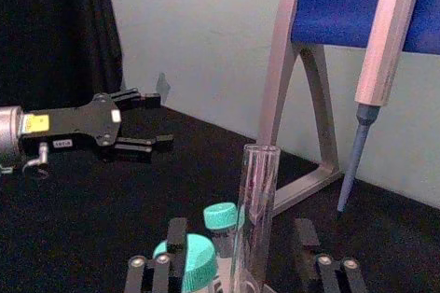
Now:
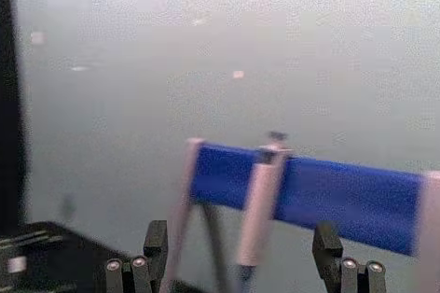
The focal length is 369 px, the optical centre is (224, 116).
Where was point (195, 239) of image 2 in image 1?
[294, 105]
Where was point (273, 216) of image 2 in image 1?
[403, 46]
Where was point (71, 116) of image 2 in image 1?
out of view
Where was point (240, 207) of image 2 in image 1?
[358, 40]
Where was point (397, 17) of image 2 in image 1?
out of view
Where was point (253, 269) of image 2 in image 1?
[376, 108]
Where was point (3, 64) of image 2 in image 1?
out of view
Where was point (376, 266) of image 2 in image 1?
on the gripper
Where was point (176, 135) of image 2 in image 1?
out of view
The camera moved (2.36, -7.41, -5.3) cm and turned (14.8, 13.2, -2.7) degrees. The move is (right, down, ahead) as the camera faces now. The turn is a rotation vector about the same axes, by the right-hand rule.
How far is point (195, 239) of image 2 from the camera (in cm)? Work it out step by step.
Match in image 1: (294, 105)
Lens distortion: small
Without the rotation = (294, 105) rotated by (-14.8, -13.2, 2.7) degrees = (207, 203)
Disparity in y = 203 - 239 = -36 px
Pixels from centre = 203 - 116 = 87 px
Depth = (focal length · move down - pixels from centre · move ahead) / disparity = (369 · (-7.41) - 87 · (-5.3)) / (-36) = (-2734.29 - (-461.1)) / (-36) = -2273.19 / (-36) = 63.1 cm
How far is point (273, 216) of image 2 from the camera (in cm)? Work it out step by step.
Match in image 1: (403, 46)
Lens distortion: small
Without the rotation = (403, 46) rotated by (-14.8, -13.2, 2.7) degrees = (306, 150)
Disparity in y = 150 - 216 = -66 px
Pixels from centre = 150 - 116 = 34 px
Depth = (focal length · move down - pixels from centre · move ahead) / disparity = (369 · (-7.41) - 34 · (-5.3)) / (-66) = (-2734.29 - (-180.2)) / (-66) = -2554.09 / (-66) = 38.7 cm
